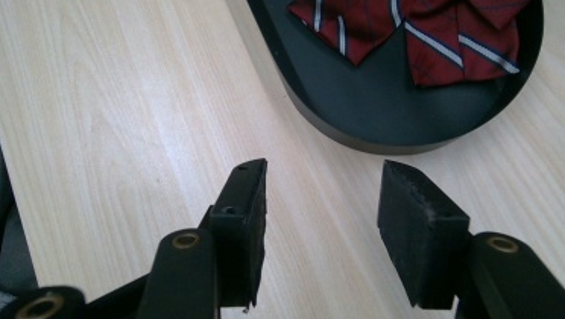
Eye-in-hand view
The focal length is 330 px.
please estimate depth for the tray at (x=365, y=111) Roughly 8.2 inches.
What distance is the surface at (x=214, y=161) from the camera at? The camera is 8.5 inches from the surface at (x=214, y=161).
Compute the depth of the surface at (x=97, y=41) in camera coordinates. 9.5 inches or so.
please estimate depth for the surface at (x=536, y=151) The surface at (x=536, y=151) sits about 7.7 inches away.
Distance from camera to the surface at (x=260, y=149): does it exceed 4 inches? yes
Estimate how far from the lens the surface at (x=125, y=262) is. That's 8.2 inches.
